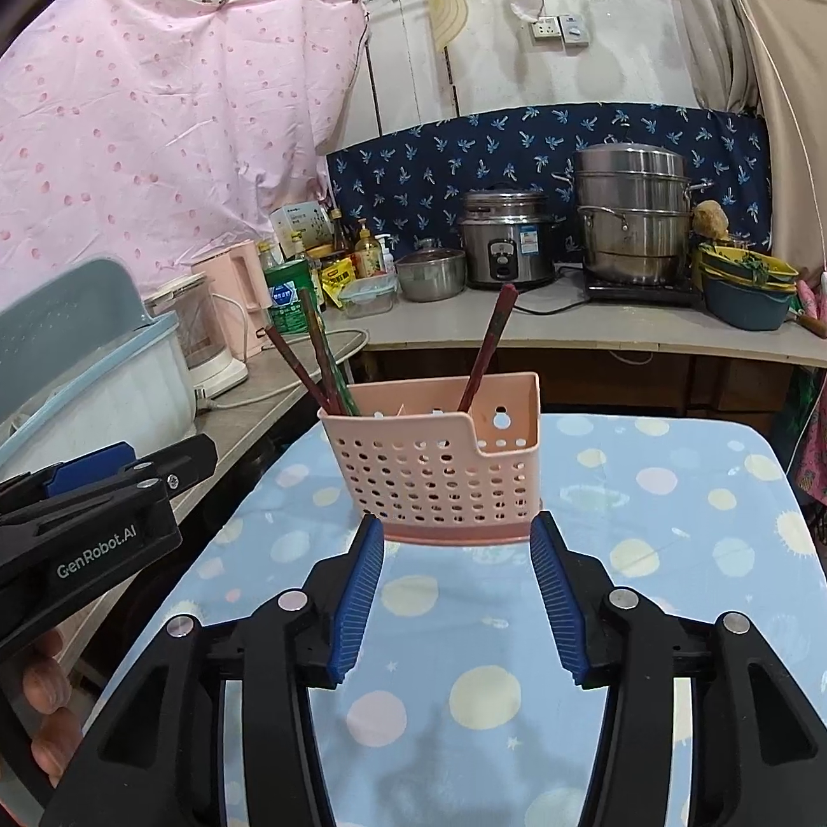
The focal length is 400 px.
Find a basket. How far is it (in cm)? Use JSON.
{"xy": [441, 475], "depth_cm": 32.8}
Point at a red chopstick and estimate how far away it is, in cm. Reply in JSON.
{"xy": [509, 294], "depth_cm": 28.6}
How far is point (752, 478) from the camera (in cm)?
36.1
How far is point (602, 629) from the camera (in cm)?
7.0
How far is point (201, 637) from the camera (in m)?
0.061
